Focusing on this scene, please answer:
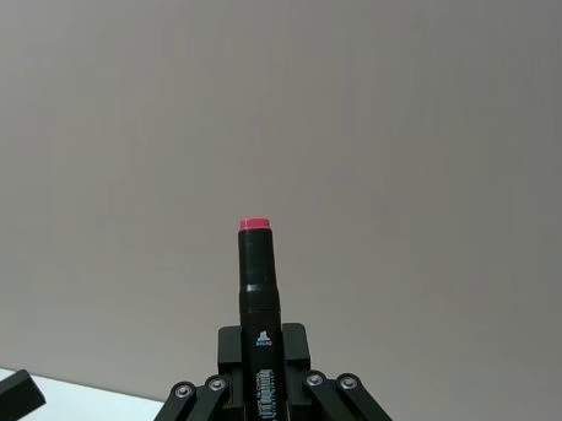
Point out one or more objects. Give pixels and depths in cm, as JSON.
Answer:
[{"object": "pen", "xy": [258, 270], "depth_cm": 16.8}]

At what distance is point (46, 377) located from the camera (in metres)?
0.559

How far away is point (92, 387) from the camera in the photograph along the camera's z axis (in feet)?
1.712

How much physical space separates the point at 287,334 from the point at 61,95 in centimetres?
29.0

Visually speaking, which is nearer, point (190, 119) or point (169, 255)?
point (190, 119)

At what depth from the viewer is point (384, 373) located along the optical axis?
0.338m

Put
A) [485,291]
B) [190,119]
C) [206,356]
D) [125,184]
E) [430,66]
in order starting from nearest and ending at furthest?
[430,66]
[485,291]
[190,119]
[125,184]
[206,356]

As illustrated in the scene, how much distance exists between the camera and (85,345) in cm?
49.0

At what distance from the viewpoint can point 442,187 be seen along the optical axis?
0.266m

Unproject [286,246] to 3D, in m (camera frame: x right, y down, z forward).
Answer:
(0.003, 0.024, 0.327)

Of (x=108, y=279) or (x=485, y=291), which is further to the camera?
(x=108, y=279)

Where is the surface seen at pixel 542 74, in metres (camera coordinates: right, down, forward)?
(0.119, -0.062, 0.224)

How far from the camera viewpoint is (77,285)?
45.2 cm

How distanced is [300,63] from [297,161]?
0.194 feet

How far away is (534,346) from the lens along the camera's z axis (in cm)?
28.3

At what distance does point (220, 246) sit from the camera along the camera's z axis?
0.352 metres

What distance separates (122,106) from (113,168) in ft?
0.178

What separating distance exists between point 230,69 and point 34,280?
1.088ft
